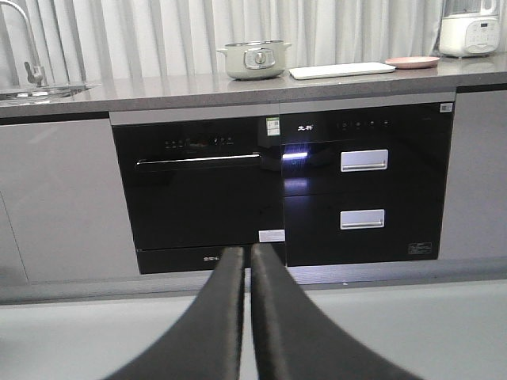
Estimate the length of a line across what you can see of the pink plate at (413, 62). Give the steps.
Real size ≈ 19.2 cm
Edge pixels: (385, 62), (437, 62)
Size in the image = 437 - 385 = 52 px
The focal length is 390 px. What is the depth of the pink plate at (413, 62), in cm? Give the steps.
Depth = focal length · real size / size in the image = 390 · 19.2 / 52 = 144.0 cm
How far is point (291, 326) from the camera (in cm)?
7.4
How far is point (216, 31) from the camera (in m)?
1.848
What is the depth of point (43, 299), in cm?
163.5
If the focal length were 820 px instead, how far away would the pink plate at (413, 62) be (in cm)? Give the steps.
Depth = focal length · real size / size in the image = 820 · 19.2 / 52 = 302.8 cm
